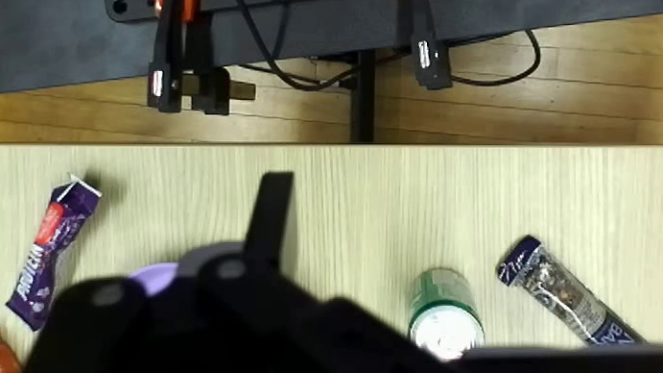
From the viewpoint of this shot, is the green soda can near 442,293 under 85 cm away?
Answer: yes
What is the depth value of the purple protein bar near 53,252?
Answer: It's about 62.8 cm away.
I need to know which of the dark-wrapped nut bar near 565,293 and the point at 651,78 is farther from the camera.
Answer: The point at 651,78 is farther.
How far away does the point at 110,11 sit from the point where this was shot?
Answer: I'd say 53.8 cm.
Not the pixel distance, the real one: how far is the green soda can near 442,293 from the point at 532,318?
Answer: ~12.1 cm
Kindly provide the distance between the purple protein bar near 53,252 and the point at 565,325.
Answer: Around 44.8 cm.
